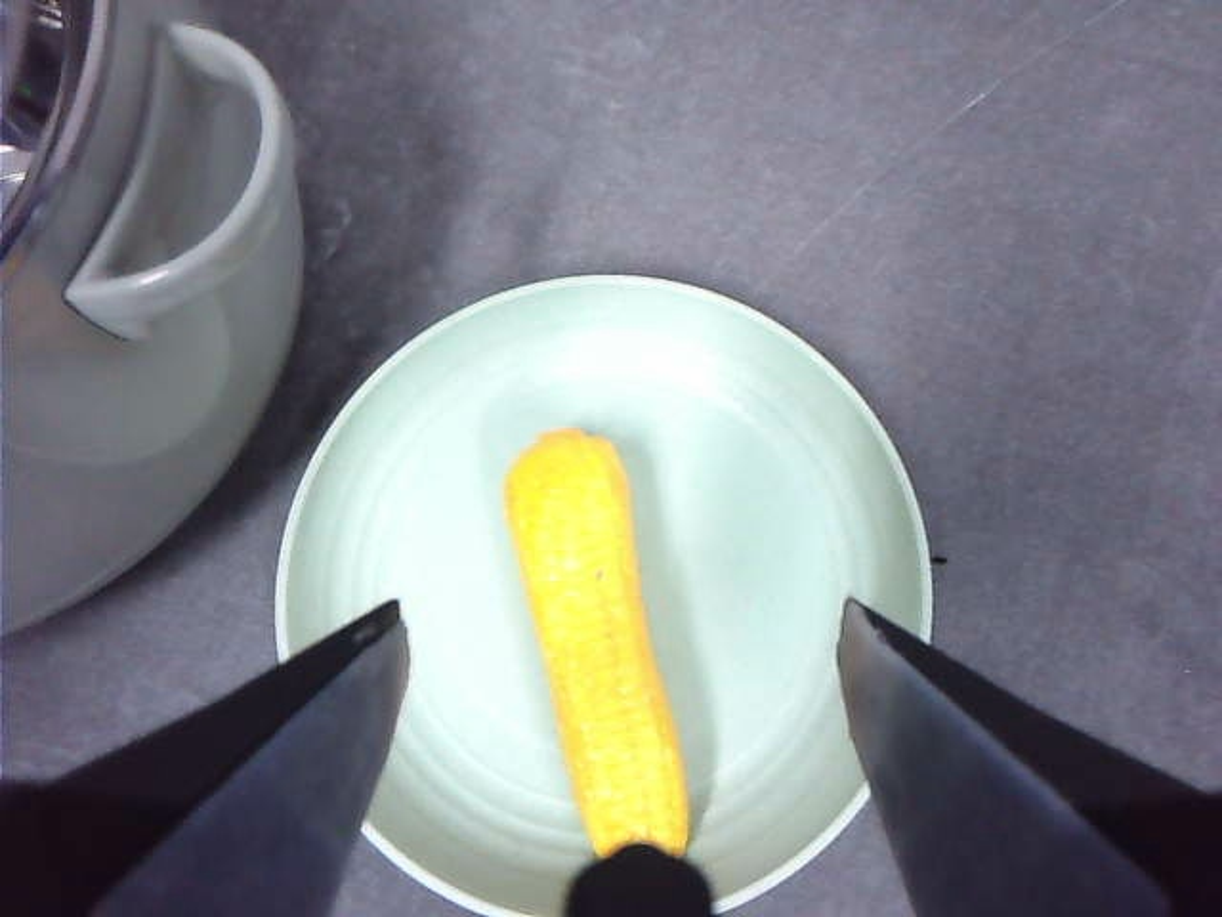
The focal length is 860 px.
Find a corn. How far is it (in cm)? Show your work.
Location: (566, 488)
Opposite edges: (545, 657), (648, 637)
Size in pixels = sqrt((648 - 545)**2 + (657 - 637)**2) = 105 px
True size ~ 3.1 cm
Depth = focal length * true size / size in pixels = 860 * 3.1 / 105 = 25.4 cm
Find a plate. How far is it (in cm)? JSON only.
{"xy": [774, 505], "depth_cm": 29.2}
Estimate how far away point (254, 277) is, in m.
0.251
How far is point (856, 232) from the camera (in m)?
0.326
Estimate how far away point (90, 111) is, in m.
0.183
